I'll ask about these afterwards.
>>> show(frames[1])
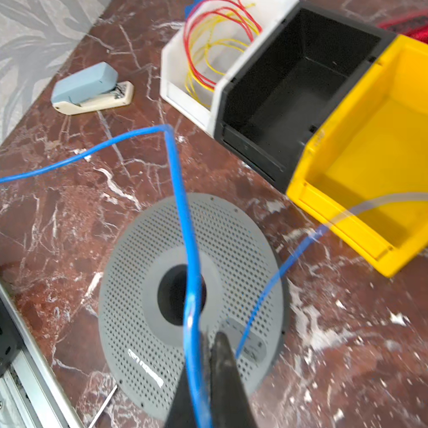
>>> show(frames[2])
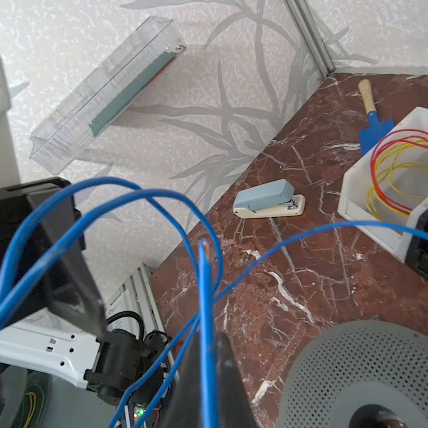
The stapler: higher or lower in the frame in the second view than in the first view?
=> lower
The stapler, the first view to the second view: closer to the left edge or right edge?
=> right edge
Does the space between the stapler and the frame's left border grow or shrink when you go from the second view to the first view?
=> shrink
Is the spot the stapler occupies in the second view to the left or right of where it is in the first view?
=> right
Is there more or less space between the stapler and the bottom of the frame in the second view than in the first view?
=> less
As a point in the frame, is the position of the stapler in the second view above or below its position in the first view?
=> below
